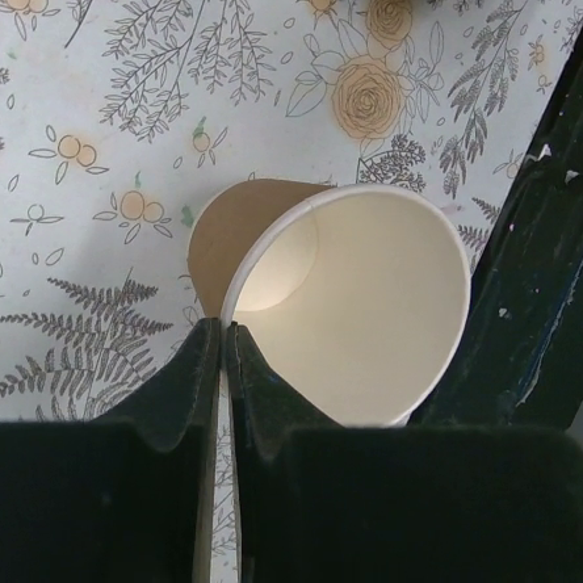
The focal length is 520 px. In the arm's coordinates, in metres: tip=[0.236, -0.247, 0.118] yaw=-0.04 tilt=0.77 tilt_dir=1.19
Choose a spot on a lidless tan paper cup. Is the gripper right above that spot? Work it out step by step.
Lidless tan paper cup: pixel (345, 280)
Going straight down, the gripper lands at: (160, 277)
Gap right in the image ≈ 0.064 m
Gap up in the image ≈ 0.006 m
Image right, in the arm's axes = (cos(yaw), sin(yaw)) = (cos(-0.04), sin(-0.04)) = (0.999, -0.040)
Image up, in the arm's axes = (-sin(yaw), cos(yaw)) = (0.040, 0.999)
Move = gap right * image right + gap up * image up = 0.064 * (0.999, -0.040) + 0.006 * (0.040, 0.999) = (0.064, 0.003) m
Goal = tip + move = (0.236, -0.247) + (0.064, 0.003) = (0.300, -0.244) m
Distance to move = sqrt(0.064^2 + 0.003^2) = 0.064 m
Lined up (within 0.02 m)? 0.064 >= 0.02, so no
